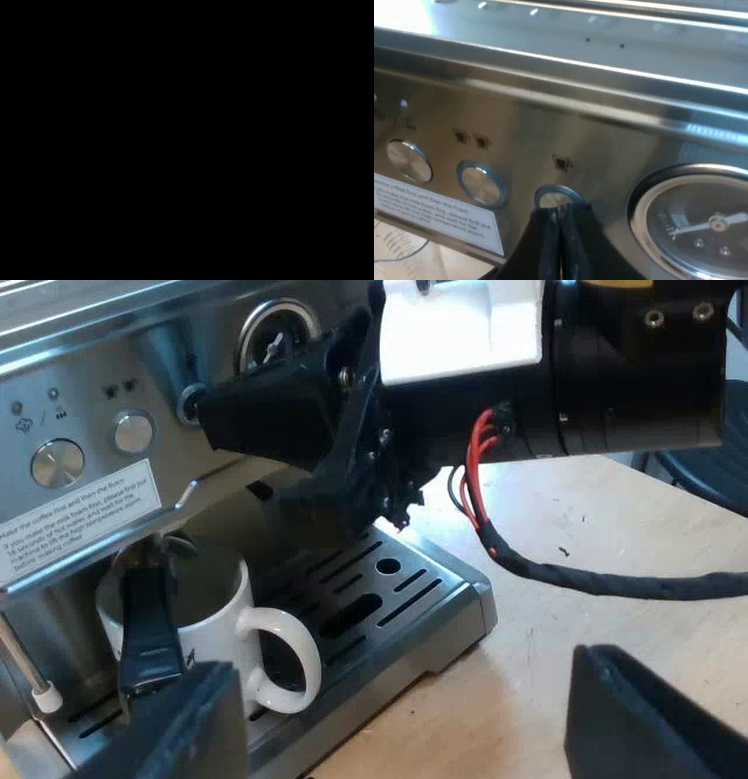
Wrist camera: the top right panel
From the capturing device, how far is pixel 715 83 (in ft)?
0.28

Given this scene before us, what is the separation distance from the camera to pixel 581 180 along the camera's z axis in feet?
0.37

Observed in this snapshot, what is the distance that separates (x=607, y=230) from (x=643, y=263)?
0.050 feet

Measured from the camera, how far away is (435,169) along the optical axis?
141 millimetres

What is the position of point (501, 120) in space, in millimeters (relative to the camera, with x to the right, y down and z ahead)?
(-17, -5, 113)

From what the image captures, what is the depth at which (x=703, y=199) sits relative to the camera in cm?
10.2

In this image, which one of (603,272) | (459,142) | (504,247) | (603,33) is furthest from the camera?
(504,247)

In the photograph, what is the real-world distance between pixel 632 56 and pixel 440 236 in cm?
11.6

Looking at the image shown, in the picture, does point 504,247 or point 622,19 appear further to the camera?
point 504,247

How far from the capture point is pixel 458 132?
0.12m

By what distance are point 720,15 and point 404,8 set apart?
9.0 cm

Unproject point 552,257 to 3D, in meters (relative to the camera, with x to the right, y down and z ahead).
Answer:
(-0.002, 0.027, 0.093)

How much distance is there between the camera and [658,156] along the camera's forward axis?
98mm

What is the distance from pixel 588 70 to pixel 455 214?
0.09m

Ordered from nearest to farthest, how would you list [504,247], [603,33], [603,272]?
[603,272] → [603,33] → [504,247]

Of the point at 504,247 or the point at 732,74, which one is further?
the point at 504,247

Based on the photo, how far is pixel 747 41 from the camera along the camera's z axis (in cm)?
9.7

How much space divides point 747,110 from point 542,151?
0.175 ft

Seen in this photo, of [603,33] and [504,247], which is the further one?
[504,247]

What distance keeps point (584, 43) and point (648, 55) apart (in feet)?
0.05

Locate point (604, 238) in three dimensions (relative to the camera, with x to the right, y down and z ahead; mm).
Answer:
(10, 23, 93)

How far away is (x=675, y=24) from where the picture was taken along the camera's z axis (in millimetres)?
106

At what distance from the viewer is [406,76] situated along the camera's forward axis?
119mm
